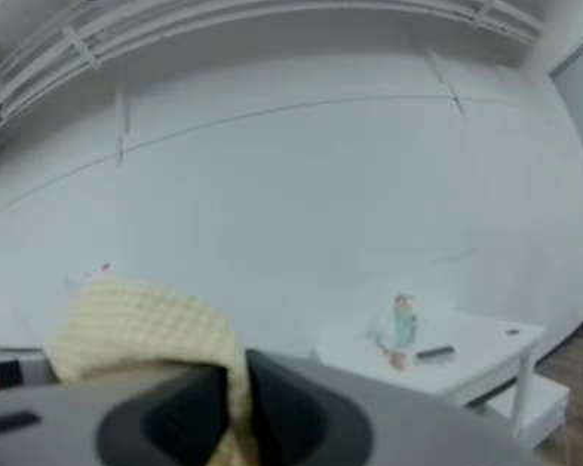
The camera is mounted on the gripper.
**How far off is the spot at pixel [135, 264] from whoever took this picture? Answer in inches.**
~43.4 in

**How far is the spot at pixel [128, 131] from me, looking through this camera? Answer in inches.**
~49.2 in

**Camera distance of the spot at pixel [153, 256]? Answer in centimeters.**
~111.9 cm

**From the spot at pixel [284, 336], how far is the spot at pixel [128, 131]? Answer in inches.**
~67.5 in

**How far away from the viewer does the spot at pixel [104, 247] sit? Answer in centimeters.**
~109.7 cm

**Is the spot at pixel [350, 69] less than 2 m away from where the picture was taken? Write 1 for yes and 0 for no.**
1

